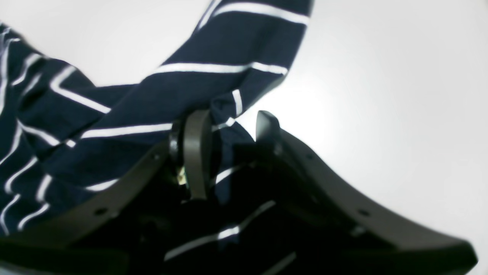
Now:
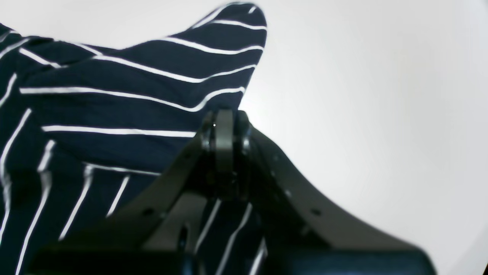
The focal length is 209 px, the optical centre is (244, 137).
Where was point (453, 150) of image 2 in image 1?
out of view
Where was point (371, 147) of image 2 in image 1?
out of view
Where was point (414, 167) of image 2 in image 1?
out of view
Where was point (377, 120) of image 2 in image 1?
out of view
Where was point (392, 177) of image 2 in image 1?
out of view
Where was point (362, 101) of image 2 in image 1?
out of view
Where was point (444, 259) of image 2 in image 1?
out of view
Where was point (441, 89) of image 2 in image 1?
out of view
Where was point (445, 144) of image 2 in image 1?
out of view
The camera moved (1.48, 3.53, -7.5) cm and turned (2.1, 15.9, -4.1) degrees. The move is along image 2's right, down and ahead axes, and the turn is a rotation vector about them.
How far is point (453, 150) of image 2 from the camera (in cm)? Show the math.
Same point in image 1: out of view, so can't triangulate
Estimated depth ≈ 21.9 cm
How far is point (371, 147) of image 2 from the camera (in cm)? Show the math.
Same point in image 1: out of view, so can't triangulate
Estimated depth ≈ 20.5 cm
